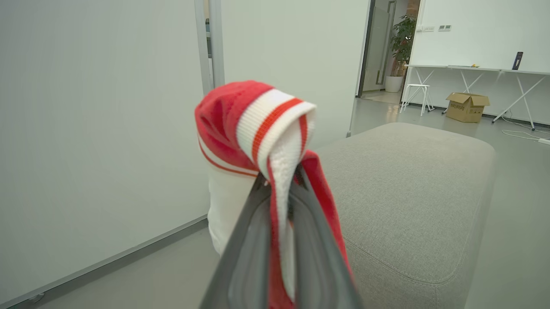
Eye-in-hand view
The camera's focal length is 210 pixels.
Is the spot at column 372, row 49 more distant from the camera than 3 meters?
[A] Yes [B] No
A
More than 1 meter between the camera and the spot at column 445, row 39?
[A] No [B] Yes
B
which one closer to camera, the spot at column 425, row 70 or the spot at column 368, row 197?
[A] the spot at column 368, row 197 [B] the spot at column 425, row 70
A
Depth to the spot at column 416, row 79, please.
[A] 0.42 meters [B] 1.66 meters [C] 0.83 meters [D] 3.32 meters
D
the spot at column 50, row 77 vs the spot at column 182, row 210, which is further away
[A] the spot at column 50, row 77 [B] the spot at column 182, row 210
B
